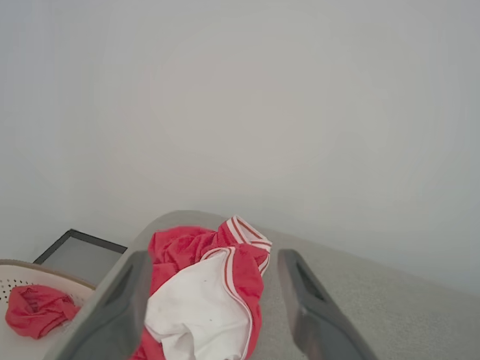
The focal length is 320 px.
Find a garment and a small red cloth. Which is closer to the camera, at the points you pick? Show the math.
Garment: pixel (210, 262), depth ≈ 35.9 cm
Small red cloth: pixel (40, 307), depth ≈ 64.2 cm
Depths: 35.9 < 64.2
Closer: garment
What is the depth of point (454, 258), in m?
0.654
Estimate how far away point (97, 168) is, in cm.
79.7
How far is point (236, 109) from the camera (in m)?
0.618
